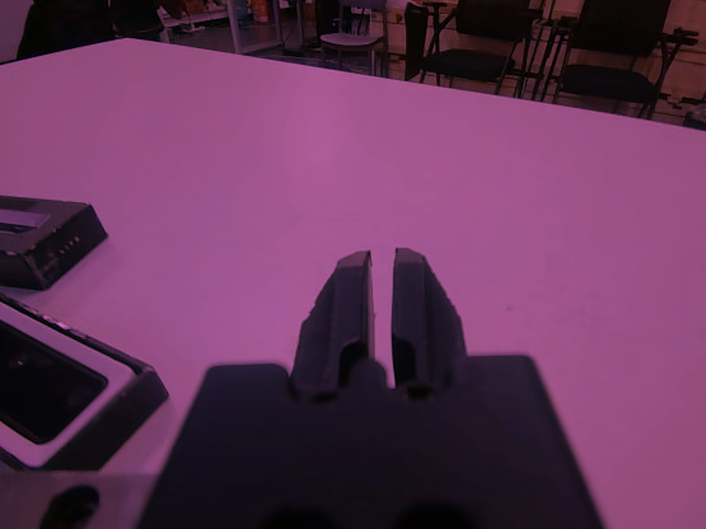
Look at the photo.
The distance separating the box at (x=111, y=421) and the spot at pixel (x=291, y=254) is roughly 13.2 cm.
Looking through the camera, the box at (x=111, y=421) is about 14.6 cm away.
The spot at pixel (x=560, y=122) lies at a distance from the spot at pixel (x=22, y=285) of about 51.7 cm.
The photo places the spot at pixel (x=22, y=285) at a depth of 22.5 cm.
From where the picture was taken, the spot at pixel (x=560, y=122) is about 43.8 cm away.
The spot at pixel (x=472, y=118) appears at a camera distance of 44.4 cm.
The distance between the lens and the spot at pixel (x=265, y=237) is 26.4 cm.
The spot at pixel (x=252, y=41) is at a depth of 407.0 cm.
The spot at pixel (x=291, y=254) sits 24.9 cm from the camera.
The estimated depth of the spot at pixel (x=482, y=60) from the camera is 216.8 cm.
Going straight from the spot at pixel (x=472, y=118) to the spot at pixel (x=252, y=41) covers 437.7 cm.
